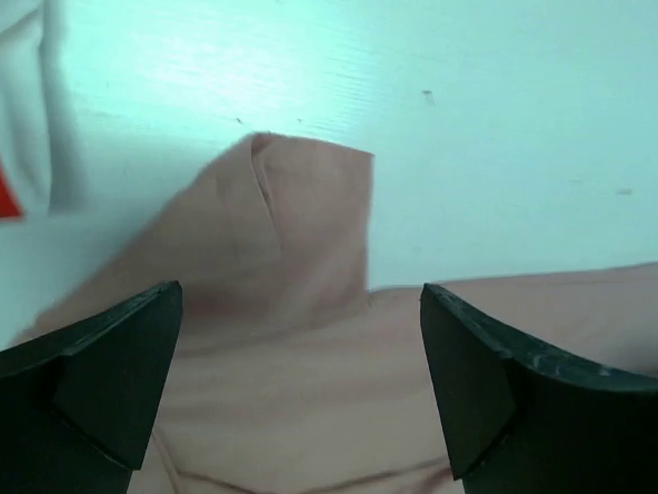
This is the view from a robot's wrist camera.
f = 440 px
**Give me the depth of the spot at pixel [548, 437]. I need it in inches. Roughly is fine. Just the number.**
3

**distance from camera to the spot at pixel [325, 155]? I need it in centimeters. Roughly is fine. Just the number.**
28

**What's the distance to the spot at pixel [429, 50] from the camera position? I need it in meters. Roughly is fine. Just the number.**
0.29

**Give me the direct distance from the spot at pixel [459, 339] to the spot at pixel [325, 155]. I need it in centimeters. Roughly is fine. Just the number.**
19

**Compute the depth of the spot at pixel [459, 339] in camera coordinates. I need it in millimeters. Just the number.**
108

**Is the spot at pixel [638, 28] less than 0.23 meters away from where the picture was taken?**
No.

